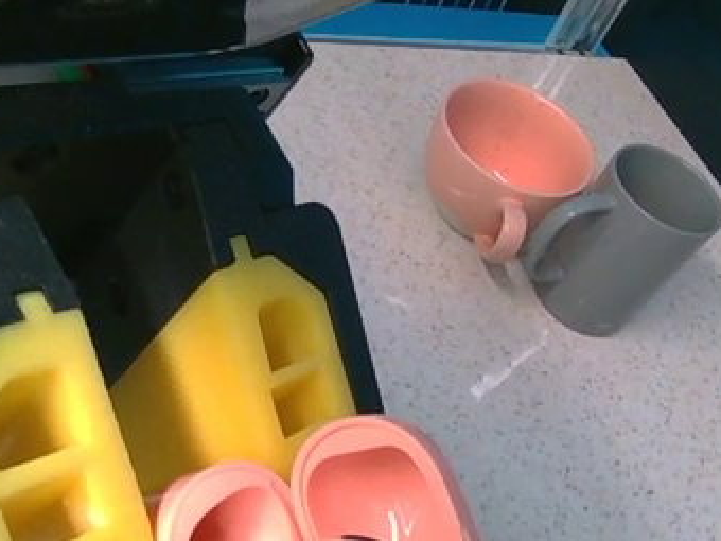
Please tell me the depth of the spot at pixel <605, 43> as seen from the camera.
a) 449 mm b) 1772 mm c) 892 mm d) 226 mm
c
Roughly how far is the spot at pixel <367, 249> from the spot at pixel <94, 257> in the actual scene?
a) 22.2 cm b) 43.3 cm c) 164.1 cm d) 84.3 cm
b
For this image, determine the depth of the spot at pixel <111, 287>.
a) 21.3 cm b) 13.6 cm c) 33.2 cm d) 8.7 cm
b
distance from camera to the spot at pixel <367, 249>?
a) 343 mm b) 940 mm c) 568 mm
c
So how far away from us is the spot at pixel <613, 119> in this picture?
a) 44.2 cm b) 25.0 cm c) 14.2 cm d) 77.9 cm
d
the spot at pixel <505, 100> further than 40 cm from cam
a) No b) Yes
b
